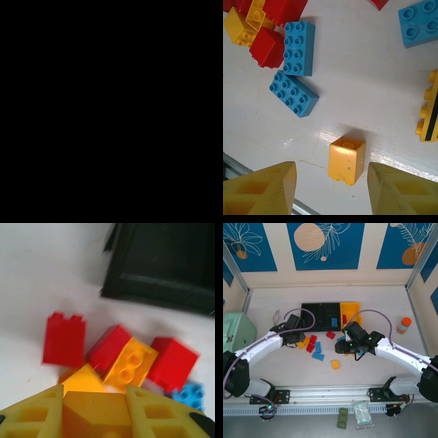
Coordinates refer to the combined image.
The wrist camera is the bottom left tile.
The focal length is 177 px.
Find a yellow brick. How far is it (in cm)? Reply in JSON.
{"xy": [94, 415], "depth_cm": 6.7}
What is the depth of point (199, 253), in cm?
18.9
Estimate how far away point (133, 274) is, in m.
0.14
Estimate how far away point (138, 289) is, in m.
0.14
